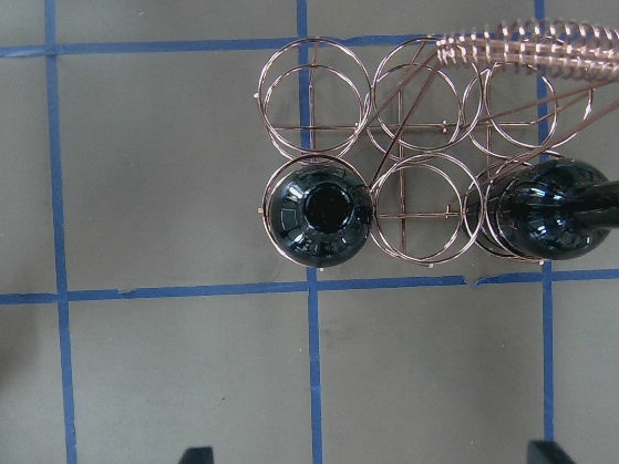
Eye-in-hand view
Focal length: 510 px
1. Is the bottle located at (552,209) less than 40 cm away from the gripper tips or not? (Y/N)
Y
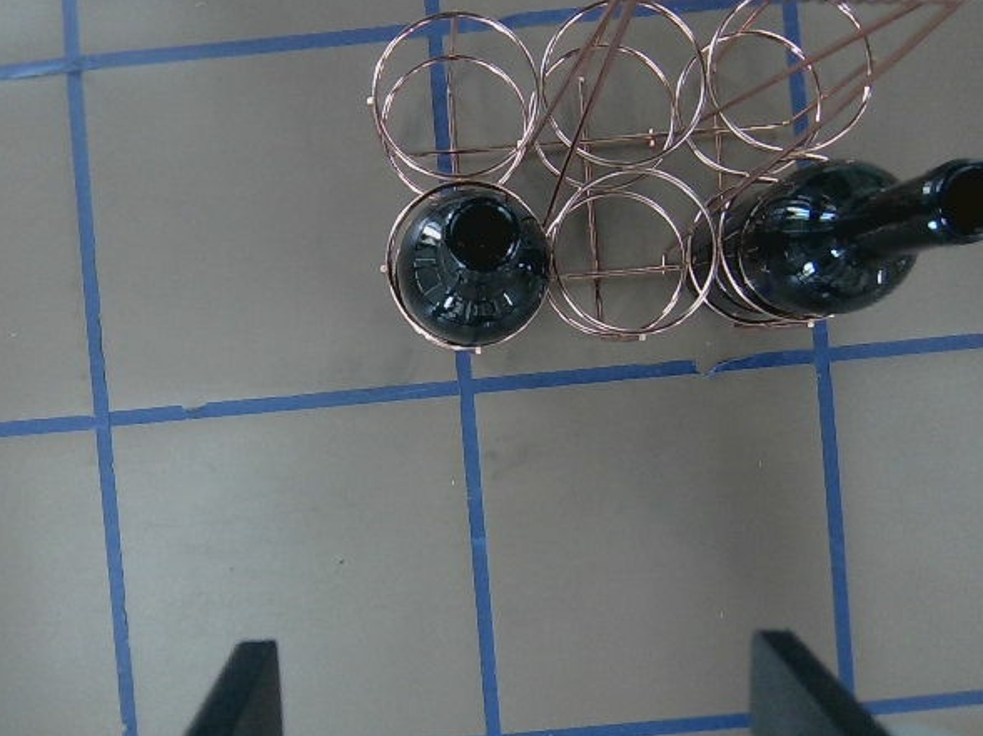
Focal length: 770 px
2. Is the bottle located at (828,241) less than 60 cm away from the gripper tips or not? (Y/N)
Y
